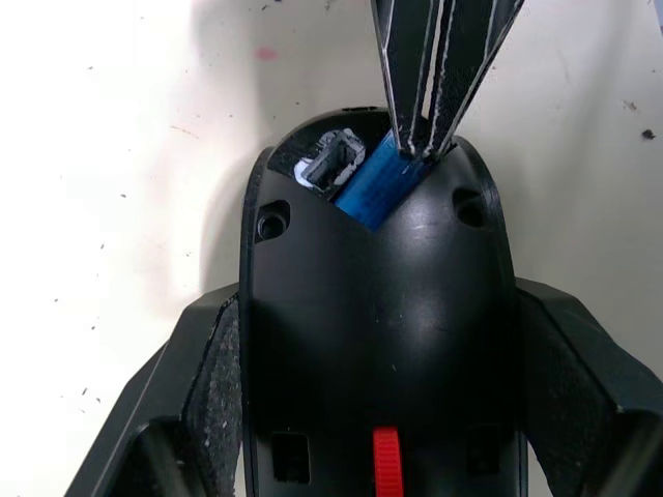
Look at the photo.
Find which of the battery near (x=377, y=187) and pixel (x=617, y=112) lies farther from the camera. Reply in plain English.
In terms of distance to the camera, between the battery near (x=377, y=187) and pixel (x=617, y=112) the larger belongs to pixel (x=617, y=112).
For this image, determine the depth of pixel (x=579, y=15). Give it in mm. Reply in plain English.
From the lens, pixel (x=579, y=15) is about 126 millimetres away.
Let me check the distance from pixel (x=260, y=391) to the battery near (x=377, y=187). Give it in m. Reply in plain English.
In the real scene, pixel (x=260, y=391) and the battery near (x=377, y=187) are separated by 0.047 metres, point to point.
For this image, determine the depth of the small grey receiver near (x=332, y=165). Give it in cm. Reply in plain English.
From the lens, the small grey receiver near (x=332, y=165) is about 8.6 centimetres away.
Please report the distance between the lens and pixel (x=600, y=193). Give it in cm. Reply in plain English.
The range from the camera to pixel (x=600, y=193) is 11.1 centimetres.
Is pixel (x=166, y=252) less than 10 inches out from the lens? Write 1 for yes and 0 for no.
1
